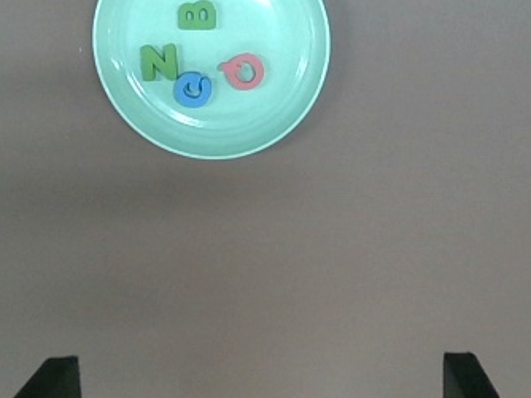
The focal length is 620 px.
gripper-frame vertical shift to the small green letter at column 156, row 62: 8.4 centimetres up
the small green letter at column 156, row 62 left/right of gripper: left
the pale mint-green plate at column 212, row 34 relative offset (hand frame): 6.4 centimetres left, 10.8 centimetres up, 38.4 centimetres forward
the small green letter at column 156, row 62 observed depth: 53.3 centimetres
